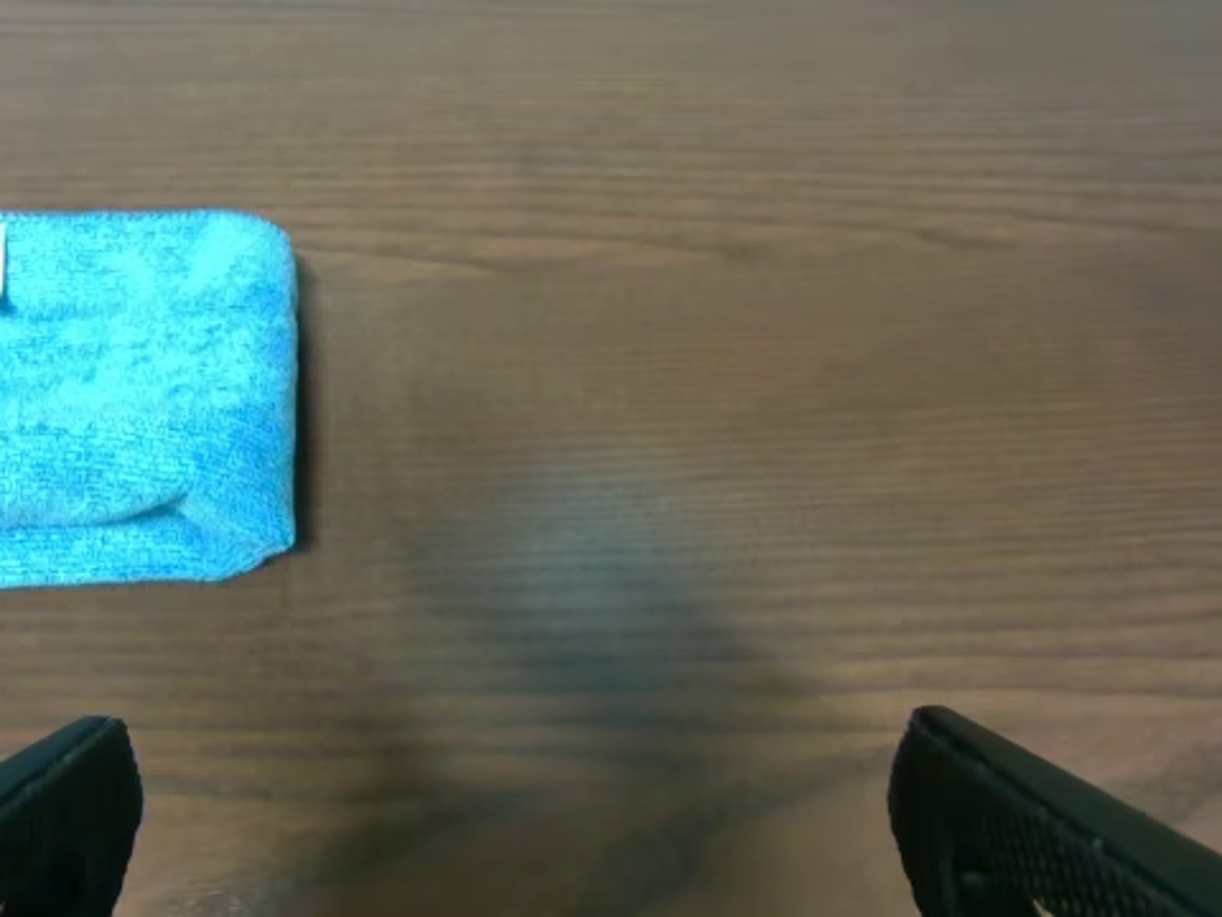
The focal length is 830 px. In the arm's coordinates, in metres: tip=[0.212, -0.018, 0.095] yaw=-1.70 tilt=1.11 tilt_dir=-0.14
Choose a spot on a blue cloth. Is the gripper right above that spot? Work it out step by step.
Blue cloth: at (31, 441)
Spot straight below the gripper: (479, 910)
Offset right in the picture ≈ -0.118 m
Offset up in the picture ≈ 0.101 m
Picture right, in the arm's axes = (cos(yaw), sin(yaw)) = (cos(-1.70), sin(-1.70)) = (-0.129, -0.992)
Picture up, in the arm's axes = (-sin(yaw), cos(yaw)) = (0.992, -0.129)
Move = offset right * picture right + offset up * picture up = -0.118 * (-0.129, -0.992) + 0.101 * (0.992, -0.129) = (0.115, 0.104) m
Goal = tip + move = (0.212, -0.018) + (0.115, 0.104) = (0.327, 0.086) m
Length of the move = sqrt(0.115^2 + 0.104^2) = 0.155 m
Lined up (within 0.02 m)? 0.155 >= 0.02, so no
